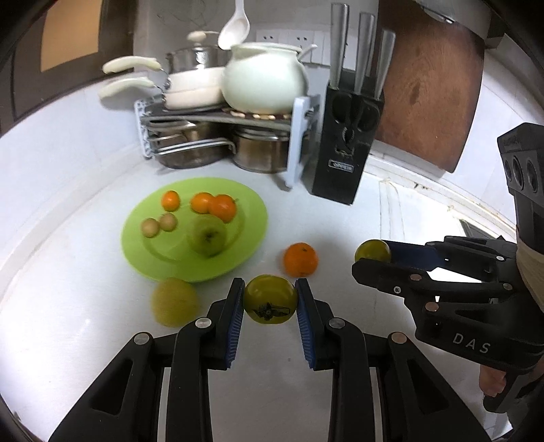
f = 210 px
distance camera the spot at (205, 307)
0.213 meters.

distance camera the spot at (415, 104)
0.307 meters.

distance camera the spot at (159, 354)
0.062 meters.

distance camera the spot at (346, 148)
0.309 meters.

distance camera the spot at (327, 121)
0.289 meters.

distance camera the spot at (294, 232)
0.309 meters.

